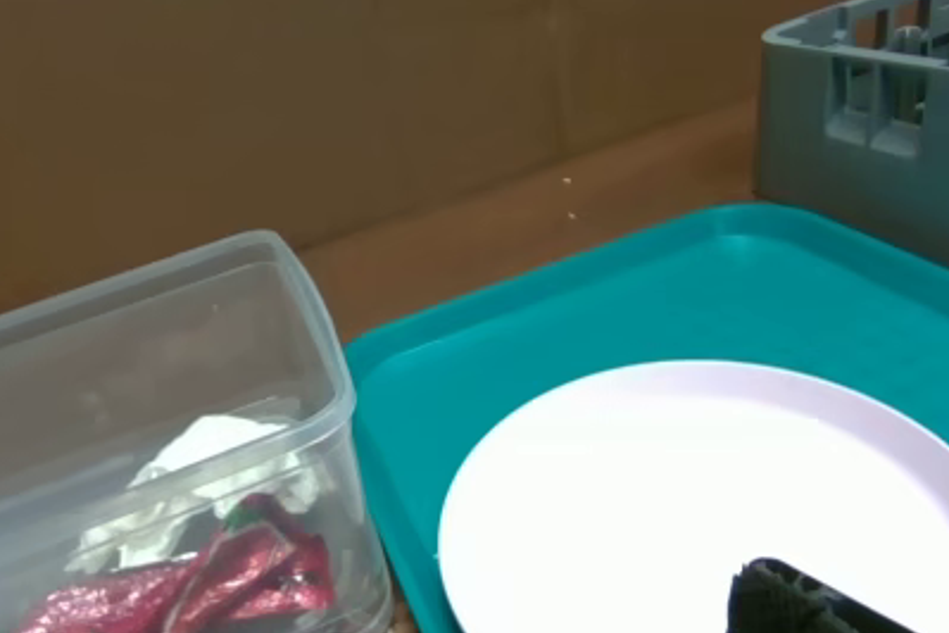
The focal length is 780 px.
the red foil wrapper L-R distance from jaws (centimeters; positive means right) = -9.7
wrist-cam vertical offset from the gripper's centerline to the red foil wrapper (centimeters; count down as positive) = +16.2
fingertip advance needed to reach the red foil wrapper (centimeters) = 13.9
